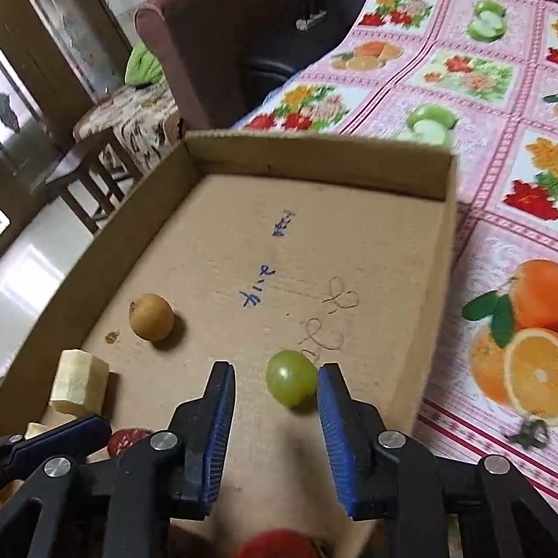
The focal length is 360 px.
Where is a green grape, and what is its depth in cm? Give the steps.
Location: (292, 378)
Opposite edges: (287, 408), (295, 350)
Apparent size = sqrt((295 - 287)^2 + (408 - 350)^2) = 59 px
Physical size ≈ 2.5 cm
Distance = focal length * physical size / apparent size = 360 * 2.5 / 59 = 15.3 cm
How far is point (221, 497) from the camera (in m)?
0.136
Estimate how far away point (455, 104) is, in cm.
25.0
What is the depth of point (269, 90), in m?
1.179
